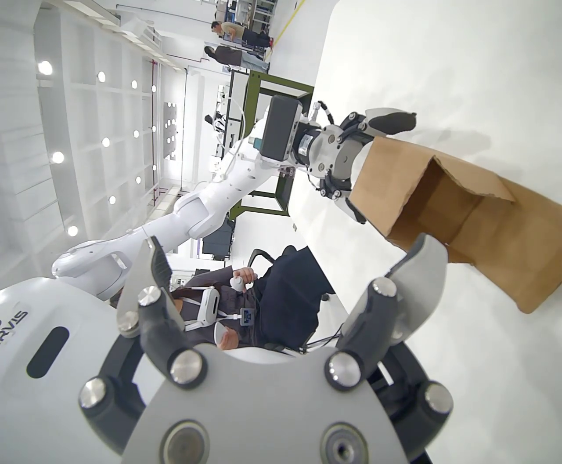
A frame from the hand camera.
- I want to know how far point (x=442, y=234) is from point (x=109, y=160). In mm, please. A rough figure will do. Digits only.
= 6375
- Which of point (x=312, y=321) and point (x=421, y=143) is at the greater distance from the camera?
= point (x=312, y=321)
- What's the depth to point (x=487, y=147) in mm? A rough figure will do. Digits only.
= 179
